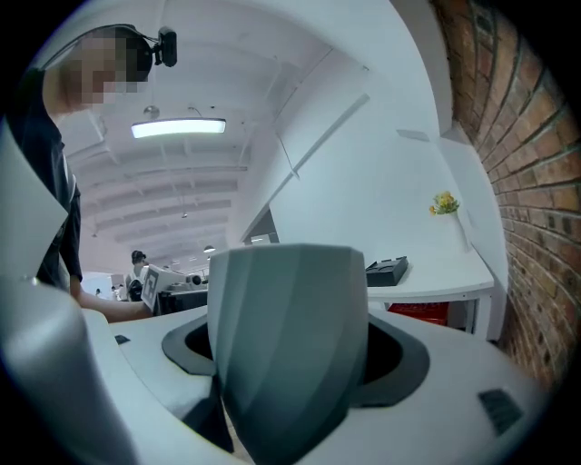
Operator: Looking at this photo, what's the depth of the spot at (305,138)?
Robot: 4.7 feet
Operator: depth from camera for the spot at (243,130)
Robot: 6.8 feet
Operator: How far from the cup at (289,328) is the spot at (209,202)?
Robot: 17.4 feet
